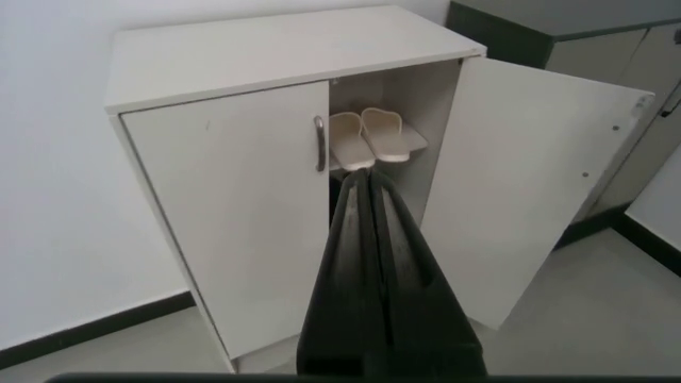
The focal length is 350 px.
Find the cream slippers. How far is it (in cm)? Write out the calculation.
Pixel: (379, 135)
Edges: (365, 137), (401, 132)
Size in the image = √((401 − 365)² + (137 − 132)²) = 36 px
True size ≈ 7.3 cm
Distance from the camera = focal length × true size / size in the image = 350 × 7.3 / 36 = 71.0 cm
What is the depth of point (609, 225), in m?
1.275
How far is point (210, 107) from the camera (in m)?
0.385
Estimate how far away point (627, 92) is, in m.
0.435
